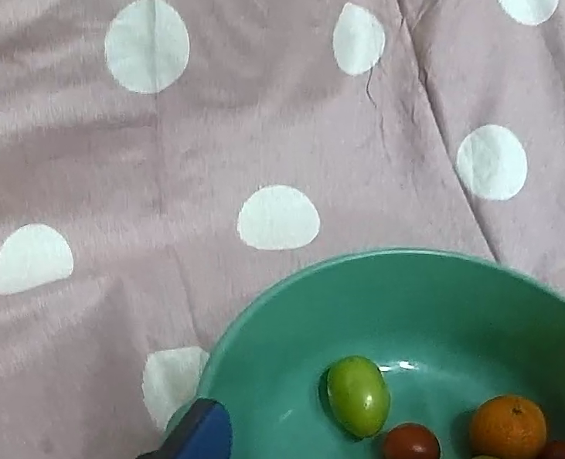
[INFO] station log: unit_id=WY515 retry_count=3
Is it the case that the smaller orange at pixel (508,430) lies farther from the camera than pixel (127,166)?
No.

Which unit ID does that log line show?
WY515

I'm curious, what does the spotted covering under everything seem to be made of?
It seems to be made of woven fabric.

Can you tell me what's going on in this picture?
A bowl holding several small, rounded, fruit-like items sits on a spotted cloth, with part of a dark blue object showing at the bottom edge.

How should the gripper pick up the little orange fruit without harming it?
Gently, around its sides, without squeezing hard.

